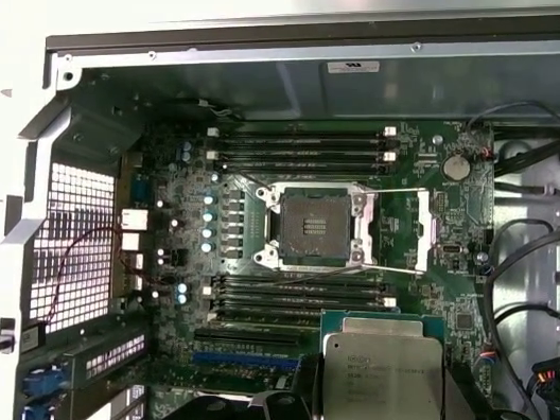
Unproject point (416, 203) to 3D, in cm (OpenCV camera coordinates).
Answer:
(10.8, -0.6, 33.4)

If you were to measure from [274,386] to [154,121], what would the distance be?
9.22 inches

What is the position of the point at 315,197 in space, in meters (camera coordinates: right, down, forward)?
(0.029, -0.010, 0.347)

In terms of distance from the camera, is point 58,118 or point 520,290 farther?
point 520,290

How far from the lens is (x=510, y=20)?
19.3cm

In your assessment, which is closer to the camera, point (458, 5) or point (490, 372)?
point (490, 372)

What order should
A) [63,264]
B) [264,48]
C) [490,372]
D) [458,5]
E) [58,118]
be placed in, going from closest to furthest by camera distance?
1. [264,48]
2. [58,118]
3. [63,264]
4. [490,372]
5. [458,5]

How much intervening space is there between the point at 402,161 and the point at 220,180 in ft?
0.499

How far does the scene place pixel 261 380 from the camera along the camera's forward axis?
0.309m

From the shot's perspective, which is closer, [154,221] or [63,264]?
[63,264]

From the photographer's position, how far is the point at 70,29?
418 millimetres

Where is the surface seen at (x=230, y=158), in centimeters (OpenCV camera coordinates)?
(-4.2, -4.3, 35.6)

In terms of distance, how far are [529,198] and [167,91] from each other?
292 mm

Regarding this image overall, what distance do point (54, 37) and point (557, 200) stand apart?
14.53 inches

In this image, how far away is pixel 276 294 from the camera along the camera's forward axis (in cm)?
34.8

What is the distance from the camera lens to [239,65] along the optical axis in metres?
0.226

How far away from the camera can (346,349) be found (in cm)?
14.6

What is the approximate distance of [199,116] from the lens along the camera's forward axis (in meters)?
0.347

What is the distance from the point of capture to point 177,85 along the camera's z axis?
28.0cm

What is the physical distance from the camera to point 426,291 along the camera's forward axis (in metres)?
0.329

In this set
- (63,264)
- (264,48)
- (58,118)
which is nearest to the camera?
(264,48)

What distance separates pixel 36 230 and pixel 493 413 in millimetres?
236

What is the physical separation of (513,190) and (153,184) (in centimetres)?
30.1
